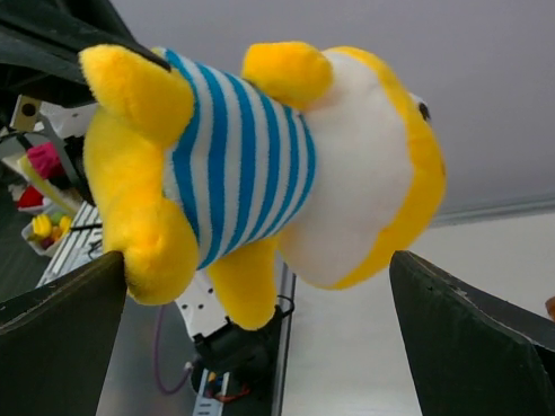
Estimate depth: the point at (34, 193).
about 2.771 metres
How do the blue-striped yellow toy at (247, 168) and the point at (521, 8) compare, which is closer to the camera?
the blue-striped yellow toy at (247, 168)
Is the point at (107, 174) nearer to the point the photo was taken from than the point at (214, 2)?
yes
how far is it the blue-striped yellow toy at (247, 168) to the point at (34, 193)
about 3.039 metres
